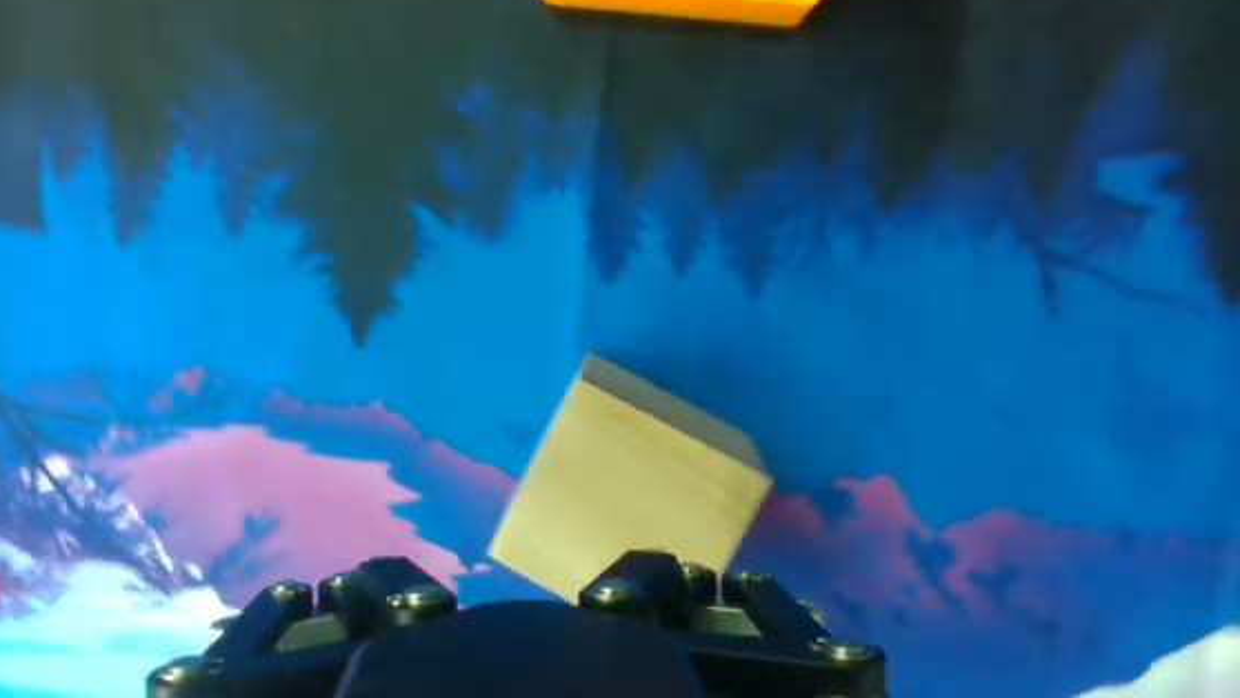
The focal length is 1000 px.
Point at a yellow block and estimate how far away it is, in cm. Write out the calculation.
Position in the image: (645, 479)
Edges: (535, 452), (732, 557)
Apparent span = sqrt((732 - 535)^2 + (557 - 452)^2) = 223 px
Real span ≈ 6.2 cm
Distance = focal length * real span / apparent span = 1000 * 6.2 / 223 = 27.8 cm
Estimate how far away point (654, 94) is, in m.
0.329
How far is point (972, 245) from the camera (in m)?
0.321
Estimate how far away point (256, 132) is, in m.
0.344
